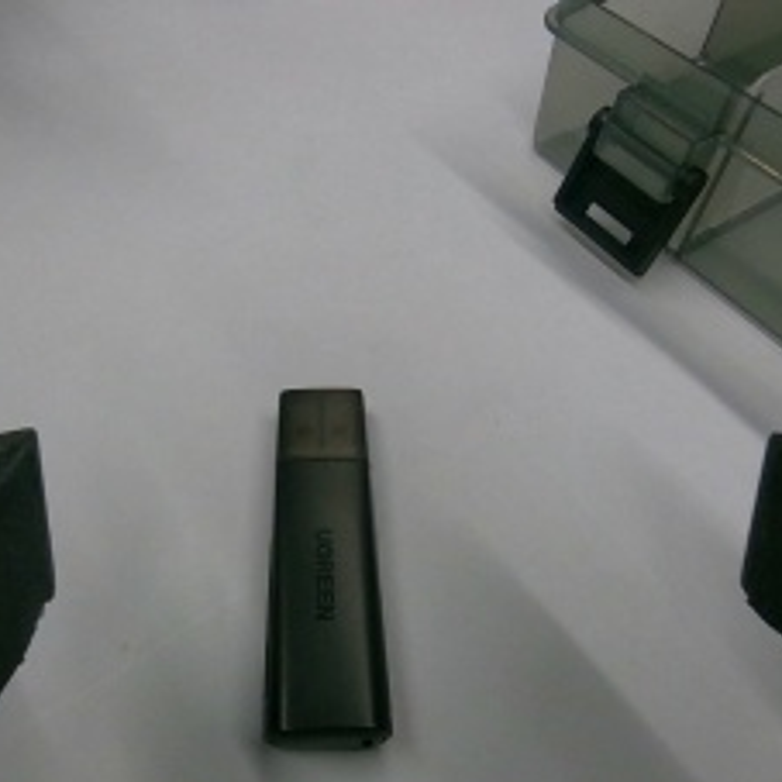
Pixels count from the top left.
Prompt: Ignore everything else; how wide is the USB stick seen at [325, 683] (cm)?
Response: 1.6 cm.

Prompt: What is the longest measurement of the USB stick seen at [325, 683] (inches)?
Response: 2.4 in.

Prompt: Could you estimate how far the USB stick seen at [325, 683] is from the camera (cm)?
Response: 10.7 cm.

